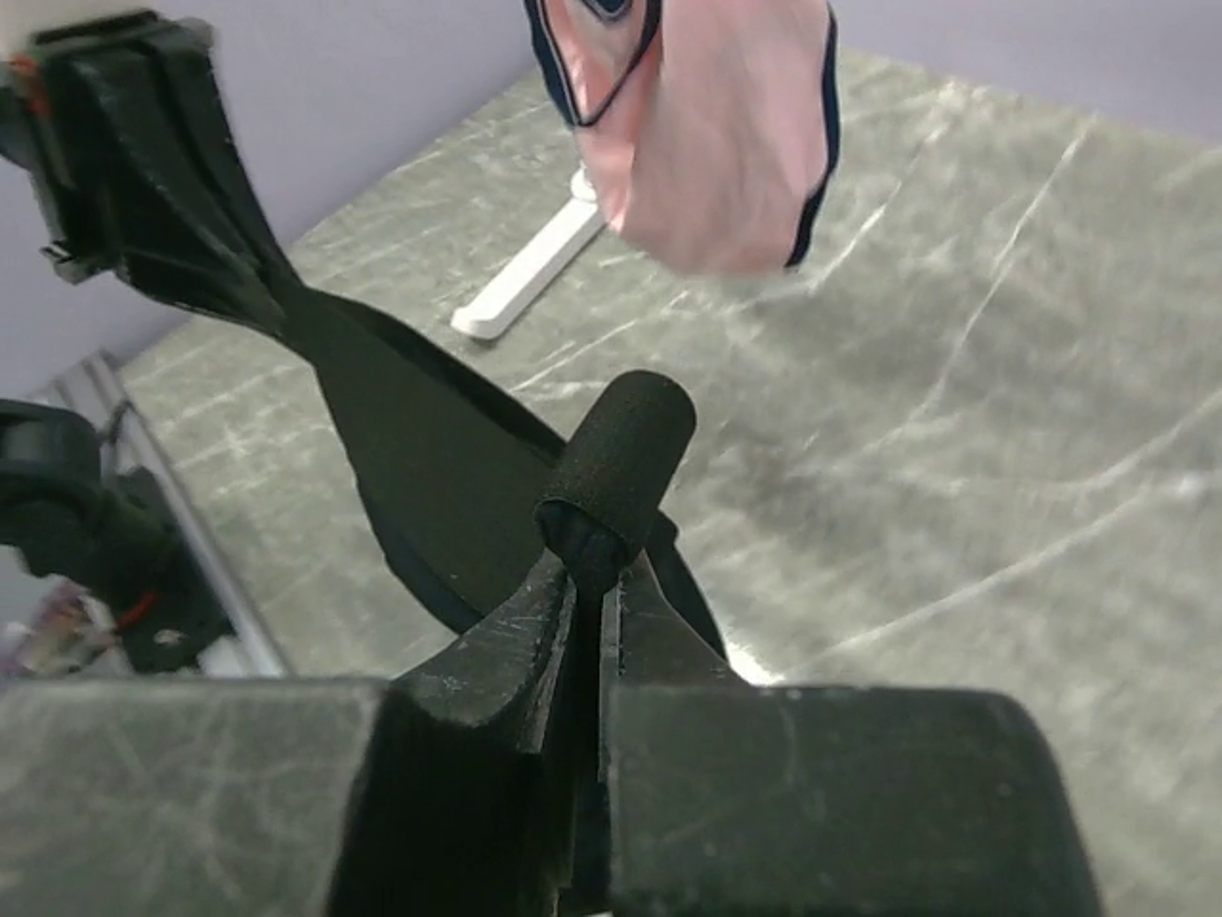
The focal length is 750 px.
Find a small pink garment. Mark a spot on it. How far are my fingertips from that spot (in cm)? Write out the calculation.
Where the fingertips would meet: at (598, 548), depth ≈ 14.9 cm
Small pink garment: at (697, 104), depth ≈ 30.6 cm
Ahead = object depth − fingertip depth = 30.6 − 14.9 = 15.7 cm
Right of the fingertips ≈ 3.5 cm
Down from the fingertips ≈ -16.2 cm
Distance = √(ahead² + right² + down²) = √(15.7² + 3.5² + (-16.2)²) = 22.8 cm
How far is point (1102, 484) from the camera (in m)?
0.416
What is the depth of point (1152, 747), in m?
0.341
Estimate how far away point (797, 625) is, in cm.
41.4
